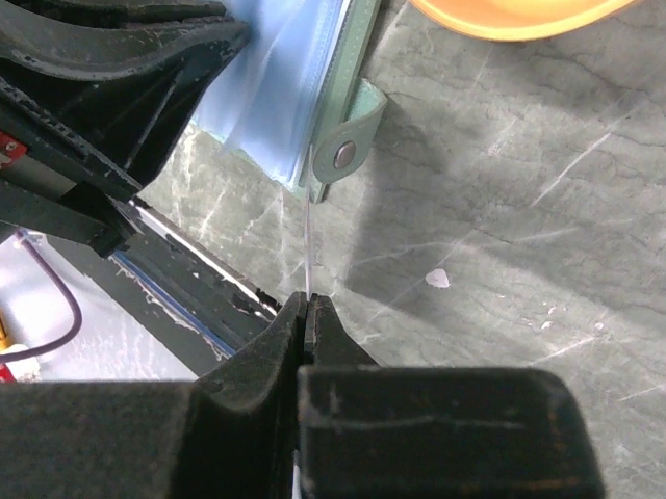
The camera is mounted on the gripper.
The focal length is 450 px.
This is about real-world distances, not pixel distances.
the spot at pixel (649, 378) to the spot at pixel (168, 44) straight line	195 millimetres
the spot at pixel (594, 265) depth	147 millimetres
dist the spot at pixel (176, 162) to the spot at pixel (451, 50)	176 millimetres
Distance (the spot at pixel (594, 265), the spot at pixel (449, 243))	50 millimetres
the spot at pixel (454, 181) distance from lens	165 millimetres
distance camera to the spot at pixel (649, 378)	150 millimetres
larger camera distance the spot at pixel (168, 44) or the spot at pixel (449, 243)	the spot at pixel (449, 243)
measured depth of the spot at pixel (451, 50)	147 millimetres
